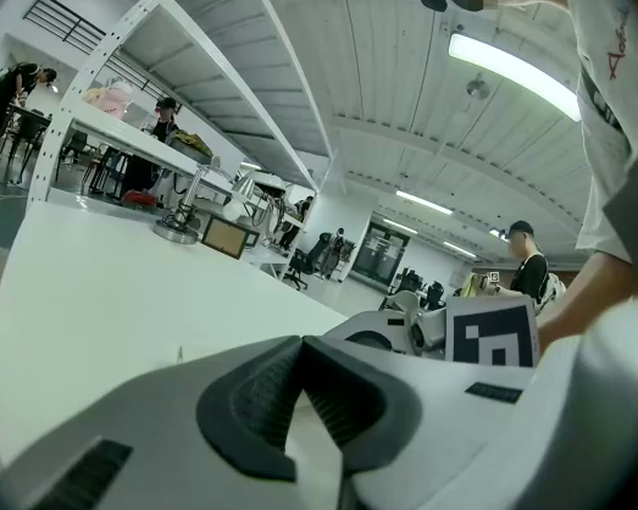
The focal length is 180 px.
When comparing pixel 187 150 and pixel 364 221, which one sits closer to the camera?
pixel 187 150

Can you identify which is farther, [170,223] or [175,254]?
[170,223]

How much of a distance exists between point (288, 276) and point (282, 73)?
279.3 centimetres

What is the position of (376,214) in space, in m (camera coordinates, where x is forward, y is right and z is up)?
(4.712, 1.516, 1.059)

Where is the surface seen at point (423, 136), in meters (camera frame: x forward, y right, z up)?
(2.152, 1.519, 1.637)

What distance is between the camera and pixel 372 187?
4156 millimetres

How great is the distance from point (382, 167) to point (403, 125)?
1.416 meters

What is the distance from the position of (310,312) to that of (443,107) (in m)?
2.543

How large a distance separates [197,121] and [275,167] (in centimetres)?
280.7

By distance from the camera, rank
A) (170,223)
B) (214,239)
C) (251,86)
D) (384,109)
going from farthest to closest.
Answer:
(384,109) → (251,86) → (214,239) → (170,223)

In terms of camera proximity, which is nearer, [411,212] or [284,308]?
[284,308]

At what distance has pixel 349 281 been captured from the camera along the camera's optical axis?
4.946 m

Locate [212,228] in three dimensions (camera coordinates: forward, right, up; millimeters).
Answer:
(562, -360, 87)

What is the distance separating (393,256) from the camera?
4701 mm

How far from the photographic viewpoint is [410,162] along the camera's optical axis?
9.644 feet

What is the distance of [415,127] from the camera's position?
2069 mm

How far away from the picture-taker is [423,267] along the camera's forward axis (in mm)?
4732

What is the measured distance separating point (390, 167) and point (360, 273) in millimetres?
2720

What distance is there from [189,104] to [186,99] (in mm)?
43

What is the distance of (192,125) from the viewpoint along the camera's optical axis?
2613 mm

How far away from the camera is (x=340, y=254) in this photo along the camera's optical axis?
4.684 m

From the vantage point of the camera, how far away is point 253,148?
4.189 ft

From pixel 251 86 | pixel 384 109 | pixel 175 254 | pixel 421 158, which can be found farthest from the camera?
pixel 421 158
